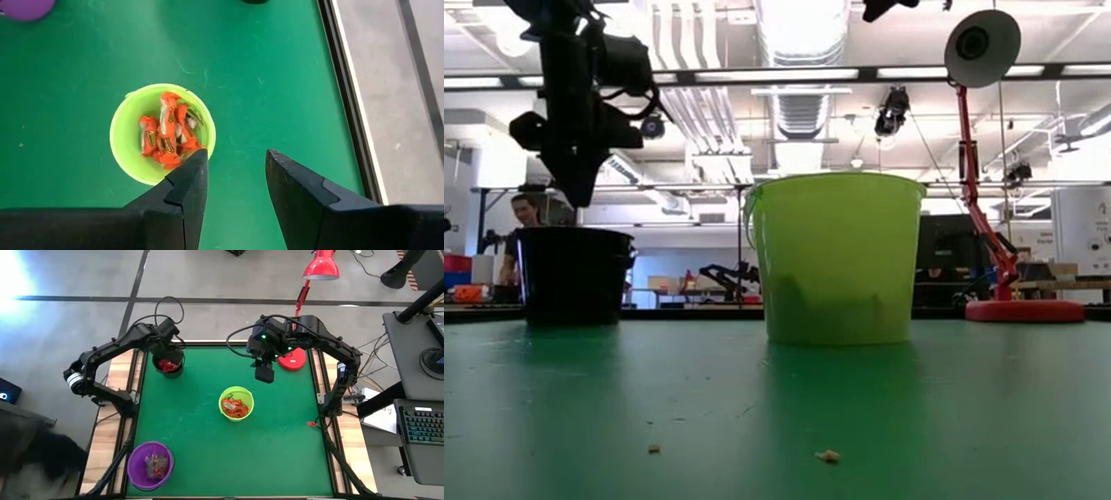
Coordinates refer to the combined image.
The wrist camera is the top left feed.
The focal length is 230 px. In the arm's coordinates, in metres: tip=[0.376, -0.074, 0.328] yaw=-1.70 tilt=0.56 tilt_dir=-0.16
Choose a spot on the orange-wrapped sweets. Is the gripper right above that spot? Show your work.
Orange-wrapped sweets: at (165, 132)
Where the gripper would land: (223, 168)
Error right in the image: about -0.095 m
Error up in the image: about 0.056 m
Image right, in the arm's axes = (cos(yaw), sin(yaw)) = (cos(-1.70), sin(-1.70)) = (-0.129, -0.992)
Image up, in the arm's axes = (-sin(yaw), cos(yaw)) = (0.992, -0.129)
Move = error right * image right + error up * image up = -0.095 * (-0.129, -0.992) + 0.056 * (0.992, -0.129) = (0.068, 0.087) m
Target = tip + move = (0.376, -0.074) + (0.068, 0.087) = (0.444, 0.013) m
Distance to move = sqrt(0.068^2 + 0.087^2) = 0.110 m
Lined up (within 0.02 m)? 0.110 >= 0.02, so no
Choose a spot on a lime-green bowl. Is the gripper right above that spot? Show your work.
Lime-green bowl: at (128, 156)
Where the gripper would land: (223, 168)
Error right in the image: about -0.146 m
Error up in the image: about 0.017 m
Image right, in the arm's axes = (cos(yaw), sin(yaw)) = (cos(-1.70), sin(-1.70)) = (-0.129, -0.992)
Image up, in the arm's axes = (-sin(yaw), cos(yaw)) = (0.992, -0.129)
Move = error right * image right + error up * image up = -0.146 * (-0.129, -0.992) + 0.017 * (0.992, -0.129) = (0.036, 0.143) m
Target = tip + move = (0.376, -0.074) + (0.036, 0.143) = (0.412, 0.069) m
Distance to move = sqrt(0.036^2 + 0.143^2) = 0.147 m
Lined up (within 0.02 m)? 0.147 >= 0.02, so no
